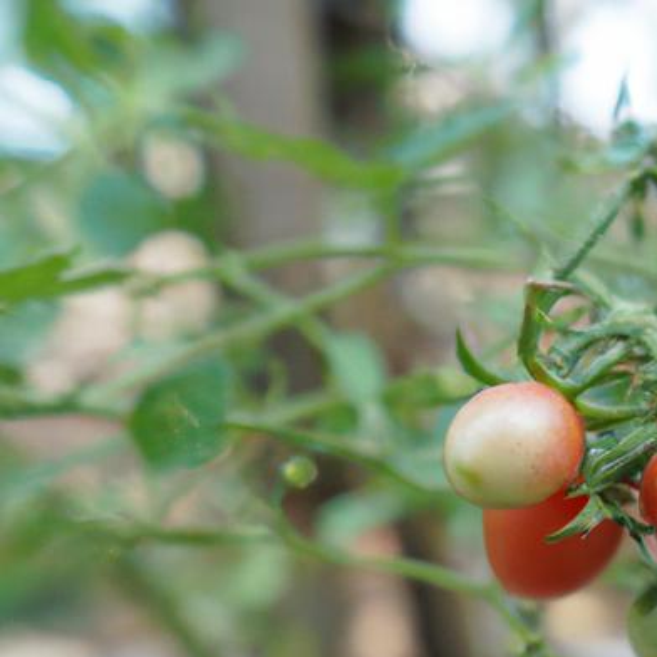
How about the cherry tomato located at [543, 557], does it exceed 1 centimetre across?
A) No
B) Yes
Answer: B)
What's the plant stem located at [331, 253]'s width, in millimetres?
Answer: 4 millimetres
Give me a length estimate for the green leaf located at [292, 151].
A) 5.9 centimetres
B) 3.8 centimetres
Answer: A)
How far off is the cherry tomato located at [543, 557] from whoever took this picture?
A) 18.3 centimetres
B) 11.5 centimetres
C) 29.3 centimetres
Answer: C)
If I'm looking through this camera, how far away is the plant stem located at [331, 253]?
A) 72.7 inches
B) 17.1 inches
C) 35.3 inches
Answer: B)
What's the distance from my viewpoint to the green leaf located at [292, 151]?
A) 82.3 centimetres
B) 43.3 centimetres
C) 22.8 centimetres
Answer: B)
